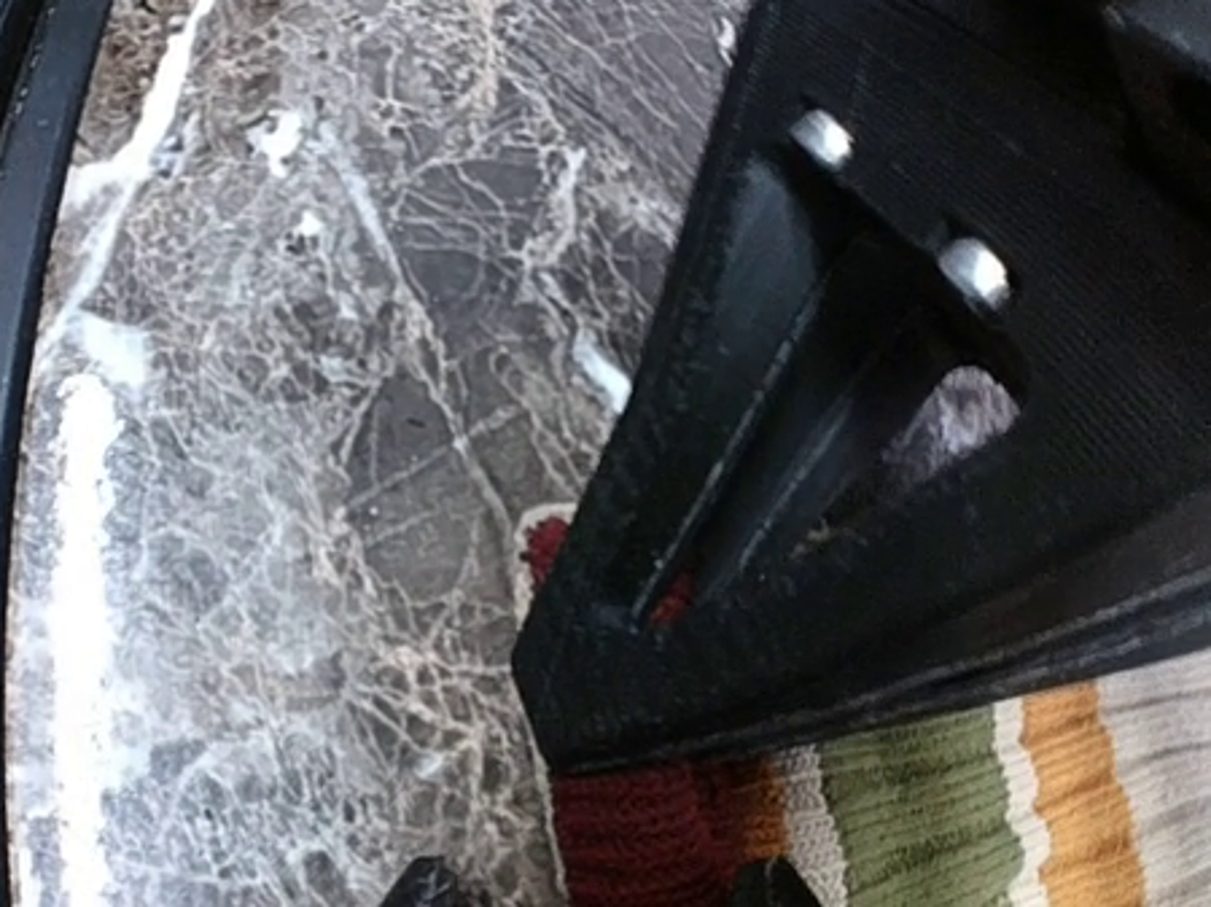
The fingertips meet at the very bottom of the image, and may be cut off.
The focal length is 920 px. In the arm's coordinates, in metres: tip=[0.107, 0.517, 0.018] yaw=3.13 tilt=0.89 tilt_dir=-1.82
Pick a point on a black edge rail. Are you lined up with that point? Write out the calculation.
Black edge rail: pixel (14, 224)
Spot straight below the gripper: (600, 903)
Gap right in the image ~ -0.084 m
Gap up in the image ~ 0.082 m
Image right, in the arm's axes = (cos(yaw), sin(yaw)) = (cos(3.13), sin(3.13)) = (-1.000, 0.012)
Image up, in the arm's axes = (-sin(yaw), cos(yaw)) = (-0.012, -1.000)
Move = gap right * image right + gap up * image up = -0.084 * (-1.000, 0.012) + 0.082 * (-0.012, -1.000) = (0.083, -0.083) m
Target = tip + move = (0.107, 0.517) + (0.083, -0.083) = (0.190, 0.434) m
Distance to move = sqrt(0.083**2 + (-0.083)**2) = 0.117 m
Lined up (within 0.02 m)? 0.117 >= 0.02, so no
